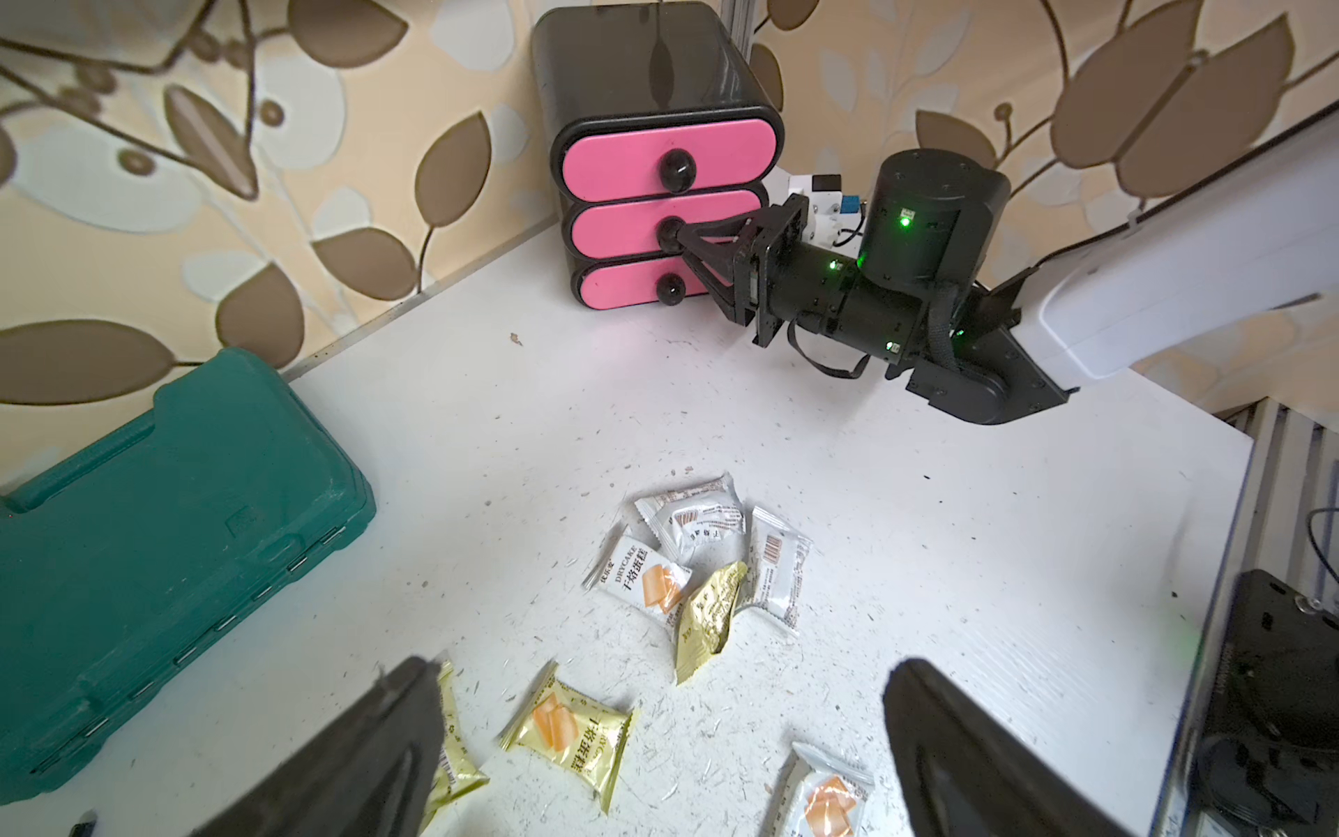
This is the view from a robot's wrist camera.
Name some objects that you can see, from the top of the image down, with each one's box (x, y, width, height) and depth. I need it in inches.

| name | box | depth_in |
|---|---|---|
| pink and black drawer box | [532, 2, 252, 306] | 14.3 |
| white snack packet | [635, 472, 110, 91] | 14.2 |
| white snack packet | [736, 506, 76, 127] | 14.1 |
| white snack packet | [584, 531, 107, 106] | 13.6 |
| gold snack packet | [676, 561, 71, 123] | 12.5 |
| gold snack packet | [419, 660, 70, 173] | 10.9 |
| gold snack packet | [501, 662, 134, 151] | 11.6 |
| white snack packet | [766, 743, 109, 94] | 11.7 |

